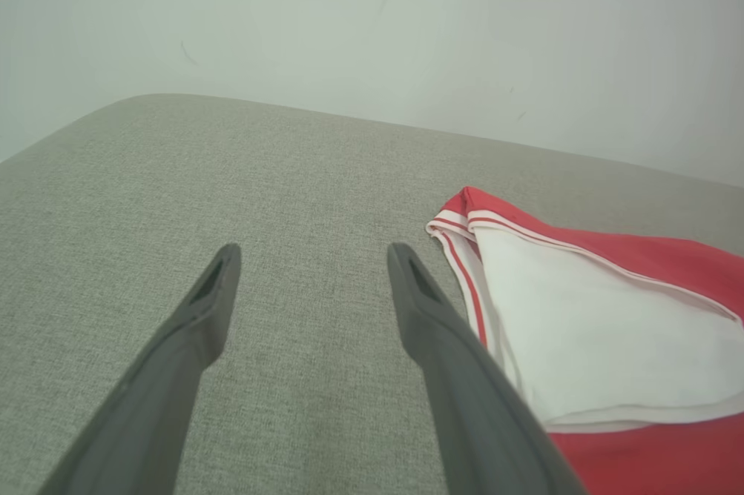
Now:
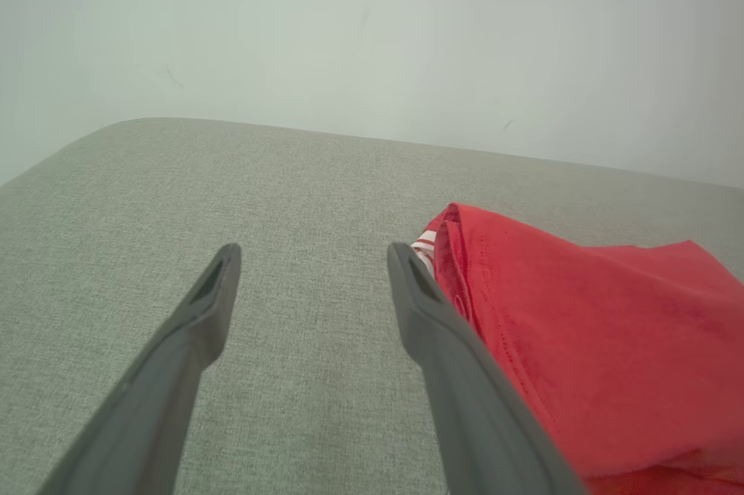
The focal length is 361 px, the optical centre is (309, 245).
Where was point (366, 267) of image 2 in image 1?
[383, 243]
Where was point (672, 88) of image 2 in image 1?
[688, 86]
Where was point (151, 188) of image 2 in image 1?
[169, 159]
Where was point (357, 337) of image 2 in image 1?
[374, 308]
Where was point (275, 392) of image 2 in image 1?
[293, 355]
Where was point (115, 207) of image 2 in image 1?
[133, 175]
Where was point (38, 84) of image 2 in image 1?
[52, 56]
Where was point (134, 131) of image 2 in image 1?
[150, 105]
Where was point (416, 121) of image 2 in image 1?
[430, 108]
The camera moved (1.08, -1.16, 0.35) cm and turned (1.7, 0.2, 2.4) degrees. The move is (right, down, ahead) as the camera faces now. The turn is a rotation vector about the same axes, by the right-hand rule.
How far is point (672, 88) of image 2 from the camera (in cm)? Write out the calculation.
In image 1: (688, 86)
Lens distortion: too large to triangulate
Estimated depth ~ 53.9 cm
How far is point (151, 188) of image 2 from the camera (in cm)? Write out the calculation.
In image 1: (169, 159)
Lens distortion: small
Without the rotation = (169, 159) rotated by (-1.7, -0.2, -2.4) degrees = (165, 176)
Disparity in x = 165 - 151 = 14 px
Pixels from centre = 165 - 309 = -144 px
Depth = (focal length * move right - pixels from centre * move ahead) / disparity = (361 * 1.08 - (-144) * 0.35) / 14 = (389.88 - (-50.4)) / 14 = 440.28 / 14 = 31.4 cm
